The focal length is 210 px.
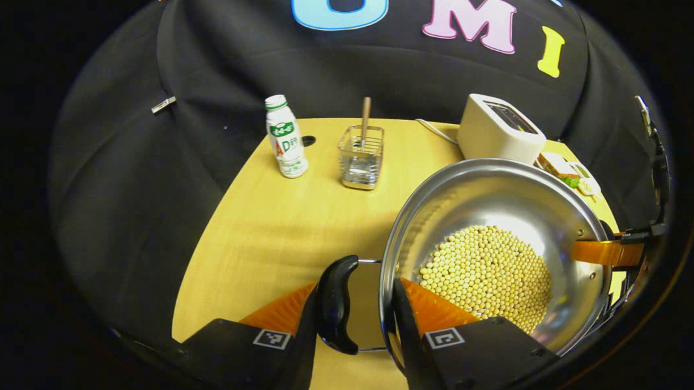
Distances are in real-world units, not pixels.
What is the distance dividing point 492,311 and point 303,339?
197 mm

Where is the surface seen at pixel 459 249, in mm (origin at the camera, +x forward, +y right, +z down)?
(202, 122, 70)

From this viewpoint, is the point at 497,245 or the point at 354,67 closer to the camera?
the point at 497,245

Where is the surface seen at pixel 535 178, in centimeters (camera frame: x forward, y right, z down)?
(16.9, 21.6, -1.9)

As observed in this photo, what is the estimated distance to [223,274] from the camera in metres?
0.291

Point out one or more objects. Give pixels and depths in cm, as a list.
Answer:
- steel pot (495, 196): 20.0 cm
- black side handle (335, 304): 11.5 cm
- wooden table (280, 223): 37.4 cm

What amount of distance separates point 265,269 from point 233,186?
24.6 centimetres

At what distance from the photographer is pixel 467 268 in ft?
0.614

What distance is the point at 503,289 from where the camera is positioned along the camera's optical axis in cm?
16.2

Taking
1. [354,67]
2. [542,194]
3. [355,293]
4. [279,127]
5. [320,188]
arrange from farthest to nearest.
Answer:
1. [354,67]
2. [320,188]
3. [279,127]
4. [355,293]
5. [542,194]

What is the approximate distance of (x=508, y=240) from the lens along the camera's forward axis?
200mm

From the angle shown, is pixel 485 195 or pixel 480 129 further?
pixel 480 129

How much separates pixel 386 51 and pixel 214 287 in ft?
2.657

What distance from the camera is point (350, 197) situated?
0.419m

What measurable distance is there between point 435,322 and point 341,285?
0.219ft

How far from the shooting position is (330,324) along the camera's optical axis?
10.6 centimetres

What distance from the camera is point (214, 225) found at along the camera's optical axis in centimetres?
36.4

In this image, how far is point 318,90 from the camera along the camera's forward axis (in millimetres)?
640
